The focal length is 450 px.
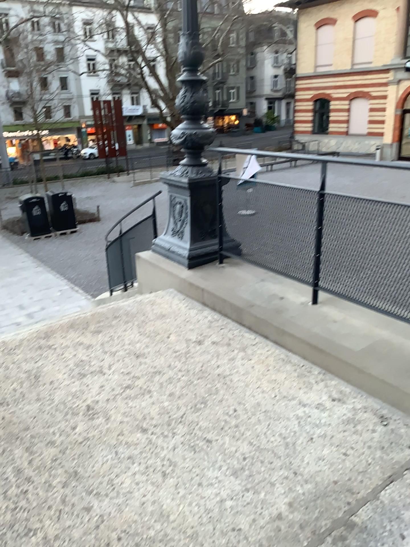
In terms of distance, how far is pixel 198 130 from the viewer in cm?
388

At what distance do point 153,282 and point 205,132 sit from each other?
4.71ft

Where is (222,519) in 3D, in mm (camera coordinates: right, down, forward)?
(69, 968, 1743)

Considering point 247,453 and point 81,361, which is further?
point 81,361

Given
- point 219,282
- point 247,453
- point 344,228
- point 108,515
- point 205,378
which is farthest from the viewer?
point 219,282

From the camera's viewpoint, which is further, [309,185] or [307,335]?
[309,185]

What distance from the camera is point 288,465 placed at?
198 cm

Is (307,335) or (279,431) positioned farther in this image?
(307,335)

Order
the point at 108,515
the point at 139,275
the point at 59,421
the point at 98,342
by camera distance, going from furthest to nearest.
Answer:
the point at 139,275, the point at 98,342, the point at 59,421, the point at 108,515

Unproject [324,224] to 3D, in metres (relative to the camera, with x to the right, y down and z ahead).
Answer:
(0.80, -0.28, 2.99)

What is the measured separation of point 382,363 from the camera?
2479 millimetres

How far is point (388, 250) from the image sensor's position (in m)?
2.62

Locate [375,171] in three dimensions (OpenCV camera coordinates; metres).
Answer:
(1.00, -0.56, 2.63)

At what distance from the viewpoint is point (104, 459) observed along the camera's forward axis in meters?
2.06

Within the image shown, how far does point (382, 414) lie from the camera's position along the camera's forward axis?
2271 mm

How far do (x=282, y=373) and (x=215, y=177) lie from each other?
6.49 feet

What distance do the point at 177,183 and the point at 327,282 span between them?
1674mm

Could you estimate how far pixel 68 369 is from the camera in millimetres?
2793

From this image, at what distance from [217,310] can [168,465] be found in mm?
1590

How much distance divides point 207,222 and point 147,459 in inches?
96.0

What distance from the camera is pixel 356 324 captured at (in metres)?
2.86

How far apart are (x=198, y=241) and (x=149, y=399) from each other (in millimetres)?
1908

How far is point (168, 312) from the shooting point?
3516 millimetres
